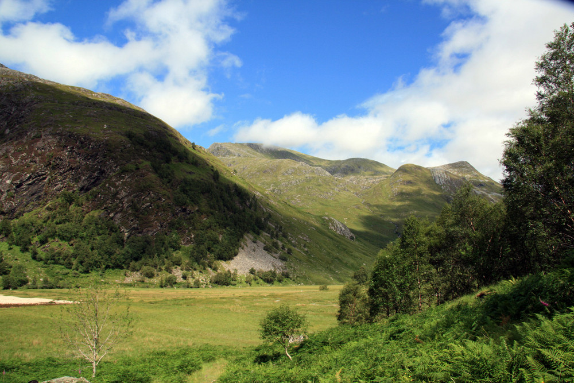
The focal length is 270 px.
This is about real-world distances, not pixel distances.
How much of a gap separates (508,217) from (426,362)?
109 ft

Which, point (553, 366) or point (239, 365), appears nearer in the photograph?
point (553, 366)

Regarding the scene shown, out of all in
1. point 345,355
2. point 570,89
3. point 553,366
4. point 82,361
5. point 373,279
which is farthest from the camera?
point 373,279

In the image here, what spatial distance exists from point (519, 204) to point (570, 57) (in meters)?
15.6

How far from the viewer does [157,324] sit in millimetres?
54844

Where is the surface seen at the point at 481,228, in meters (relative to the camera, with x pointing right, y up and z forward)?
(28.71, -5.50, 39.44)

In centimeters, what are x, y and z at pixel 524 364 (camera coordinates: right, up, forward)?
(748, -544, 843)

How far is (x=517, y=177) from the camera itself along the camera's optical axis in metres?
27.6

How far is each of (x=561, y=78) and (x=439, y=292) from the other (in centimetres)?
3834

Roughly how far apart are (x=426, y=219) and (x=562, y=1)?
135 ft

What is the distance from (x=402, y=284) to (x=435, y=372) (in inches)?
1361

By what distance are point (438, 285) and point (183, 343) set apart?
144 feet

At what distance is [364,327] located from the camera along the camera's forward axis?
3419 cm

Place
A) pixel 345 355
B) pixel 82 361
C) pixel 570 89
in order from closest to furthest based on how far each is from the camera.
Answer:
pixel 345 355 < pixel 570 89 < pixel 82 361

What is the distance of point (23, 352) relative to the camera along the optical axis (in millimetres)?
33781

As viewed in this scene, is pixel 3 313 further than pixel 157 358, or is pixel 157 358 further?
pixel 3 313

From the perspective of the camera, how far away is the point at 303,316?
34.2 m

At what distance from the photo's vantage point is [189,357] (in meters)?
34.8

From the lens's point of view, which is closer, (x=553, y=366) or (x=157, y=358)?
(x=553, y=366)

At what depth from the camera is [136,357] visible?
3541 centimetres

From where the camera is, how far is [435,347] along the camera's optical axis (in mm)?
14828

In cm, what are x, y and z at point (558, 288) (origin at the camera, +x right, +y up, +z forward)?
(1405, -501, 1384)

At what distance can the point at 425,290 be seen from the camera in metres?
45.1
